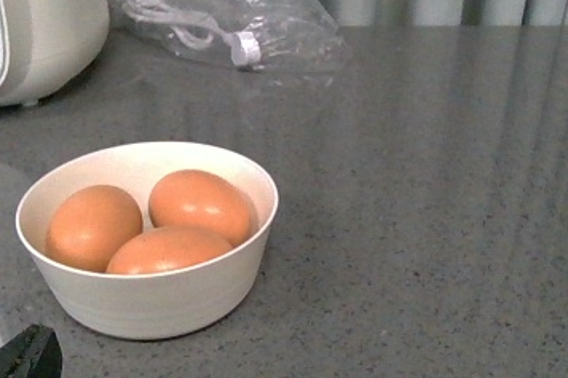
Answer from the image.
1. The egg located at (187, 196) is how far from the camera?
roughly 30.7 centimeters
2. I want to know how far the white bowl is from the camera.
roughly 25.5 centimeters
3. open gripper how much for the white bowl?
roughly 10.5 centimeters
